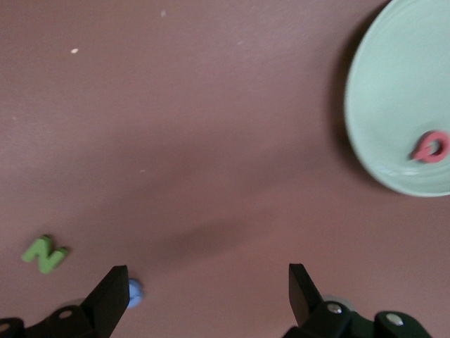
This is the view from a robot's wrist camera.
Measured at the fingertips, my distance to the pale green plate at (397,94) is 24cm.
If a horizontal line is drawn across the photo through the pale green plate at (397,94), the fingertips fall below it.
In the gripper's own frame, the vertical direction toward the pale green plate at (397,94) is up.
